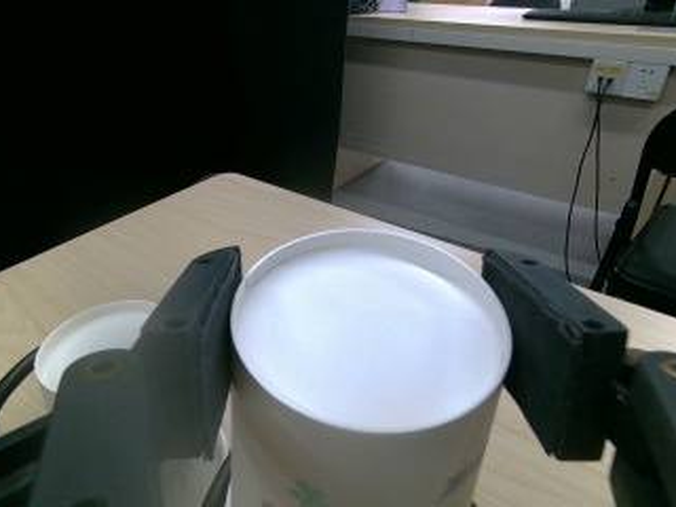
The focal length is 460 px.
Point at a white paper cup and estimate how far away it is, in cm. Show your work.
Position in the image: (372, 328)
Edge pixels: (235, 368), (505, 368)
Span in pixels = 505 − 235 = 270 px
True span ≈ 4.6 cm
Distance from the camera = focal length × true span ÷ span in pixels = 460 × 4.6 ÷ 270 = 7.8 cm
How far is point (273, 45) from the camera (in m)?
1.204
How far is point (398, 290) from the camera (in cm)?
9.3
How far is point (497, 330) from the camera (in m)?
0.085
